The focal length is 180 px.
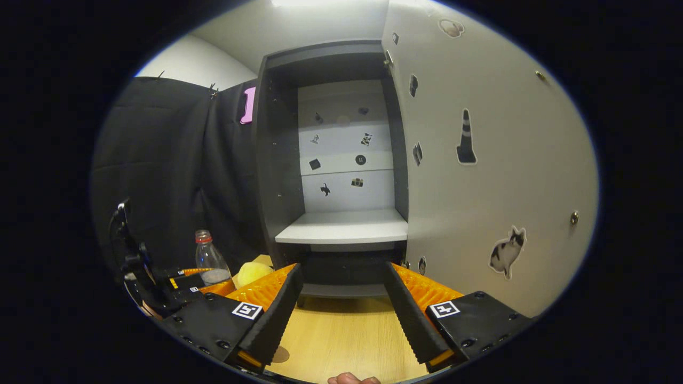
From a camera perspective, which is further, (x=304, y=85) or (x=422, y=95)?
(x=304, y=85)

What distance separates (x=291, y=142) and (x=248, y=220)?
0.612 m

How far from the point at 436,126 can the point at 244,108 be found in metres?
1.123

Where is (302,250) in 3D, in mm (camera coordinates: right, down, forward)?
(-160, 244, 637)

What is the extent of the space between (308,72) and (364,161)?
17.93 inches

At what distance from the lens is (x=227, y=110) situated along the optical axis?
828 mm

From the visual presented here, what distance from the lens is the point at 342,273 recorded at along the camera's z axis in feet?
1.826

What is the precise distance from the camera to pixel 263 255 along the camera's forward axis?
92.4 centimetres

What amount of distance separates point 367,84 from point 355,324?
105.8 cm

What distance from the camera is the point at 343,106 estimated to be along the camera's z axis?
0.627 m

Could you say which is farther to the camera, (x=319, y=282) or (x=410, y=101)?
(x=319, y=282)

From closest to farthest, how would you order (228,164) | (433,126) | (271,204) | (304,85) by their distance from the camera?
(433,126) → (271,204) → (304,85) → (228,164)

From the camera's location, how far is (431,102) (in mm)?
185

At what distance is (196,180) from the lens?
0.812 meters

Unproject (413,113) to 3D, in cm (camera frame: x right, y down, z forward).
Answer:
(13.2, -17.5, 26.3)

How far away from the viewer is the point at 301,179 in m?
0.686

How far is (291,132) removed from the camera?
1.923 ft

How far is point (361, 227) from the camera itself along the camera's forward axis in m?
0.488

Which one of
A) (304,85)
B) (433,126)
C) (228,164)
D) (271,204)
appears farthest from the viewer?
(228,164)

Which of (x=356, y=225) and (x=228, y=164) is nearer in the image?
(x=356, y=225)

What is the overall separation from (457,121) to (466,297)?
18.9 cm

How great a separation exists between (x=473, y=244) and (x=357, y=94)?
0.734m

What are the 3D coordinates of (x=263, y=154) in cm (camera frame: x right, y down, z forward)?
(-20.6, -12.5, 40.3)
